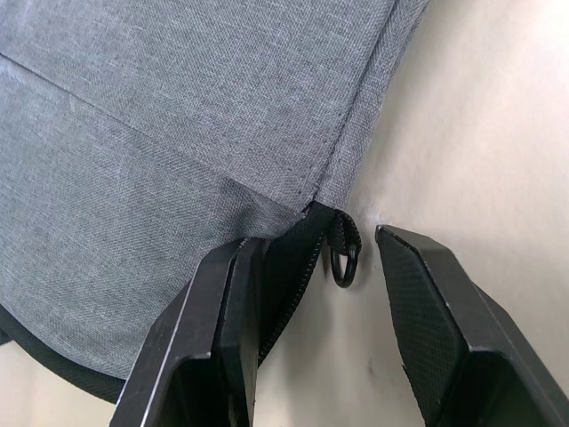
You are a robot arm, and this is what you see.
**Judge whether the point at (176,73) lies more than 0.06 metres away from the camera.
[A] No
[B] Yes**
B

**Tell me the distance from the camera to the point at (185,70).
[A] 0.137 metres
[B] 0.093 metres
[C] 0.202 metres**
B

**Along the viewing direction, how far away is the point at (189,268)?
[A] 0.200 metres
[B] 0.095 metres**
B

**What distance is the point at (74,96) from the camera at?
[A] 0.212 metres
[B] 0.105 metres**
B

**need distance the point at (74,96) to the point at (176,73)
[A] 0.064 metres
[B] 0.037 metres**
B

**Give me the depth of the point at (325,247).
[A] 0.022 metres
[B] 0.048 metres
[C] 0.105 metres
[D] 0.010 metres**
C

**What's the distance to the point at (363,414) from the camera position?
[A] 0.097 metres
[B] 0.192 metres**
A

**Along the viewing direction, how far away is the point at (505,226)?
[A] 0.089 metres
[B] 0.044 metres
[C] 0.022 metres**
A

